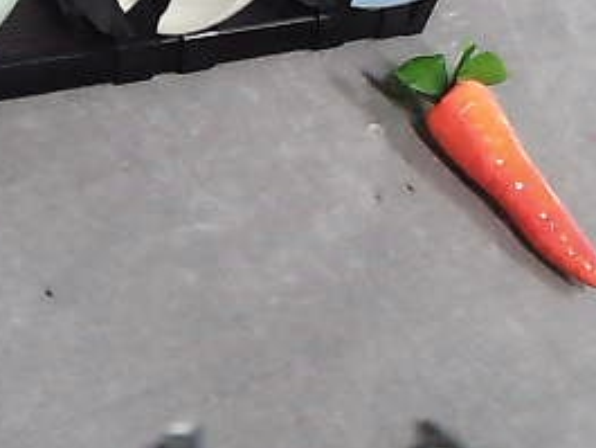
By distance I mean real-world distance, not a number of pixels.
From point (133, 70) to point (324, 440) it is twenty-three centimetres.
The direct distance between point (246, 381) and point (342, 435) works out to five centimetres.
Of point (133, 70) and point (351, 25), the one farther from the camera is point (351, 25).
The segment joining point (351, 25) and point (396, 320) has a length of twenty-two centimetres.
